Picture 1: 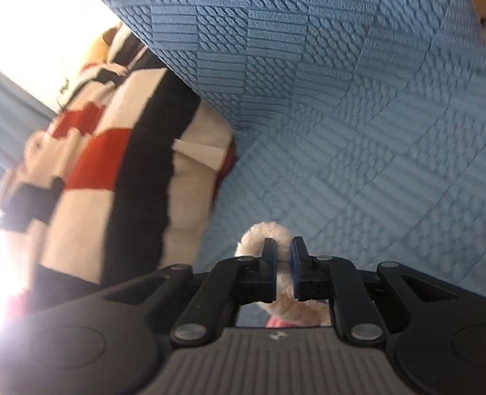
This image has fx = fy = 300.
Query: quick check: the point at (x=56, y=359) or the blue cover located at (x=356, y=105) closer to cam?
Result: the point at (x=56, y=359)
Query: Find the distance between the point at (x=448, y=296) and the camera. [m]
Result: 0.064 metres
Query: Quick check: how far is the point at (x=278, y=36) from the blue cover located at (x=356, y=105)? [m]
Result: 0.106 metres
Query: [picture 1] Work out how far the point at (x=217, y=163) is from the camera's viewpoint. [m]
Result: 0.411 metres
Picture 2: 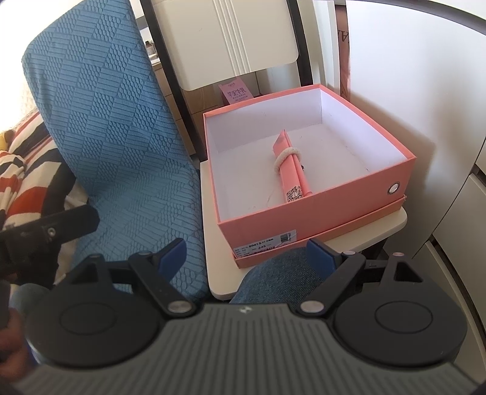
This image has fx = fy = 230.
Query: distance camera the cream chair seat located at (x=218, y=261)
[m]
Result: 0.357 metres
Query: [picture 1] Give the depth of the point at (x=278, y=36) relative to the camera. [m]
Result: 0.269 metres
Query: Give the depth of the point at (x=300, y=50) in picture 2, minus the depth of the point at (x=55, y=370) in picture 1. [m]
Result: 0.451 metres
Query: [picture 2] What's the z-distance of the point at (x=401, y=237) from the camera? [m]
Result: 0.493 metres
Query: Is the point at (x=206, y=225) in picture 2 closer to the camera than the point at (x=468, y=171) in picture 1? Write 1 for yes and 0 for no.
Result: 0
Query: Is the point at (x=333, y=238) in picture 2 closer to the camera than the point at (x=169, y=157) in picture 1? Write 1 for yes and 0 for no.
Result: 1
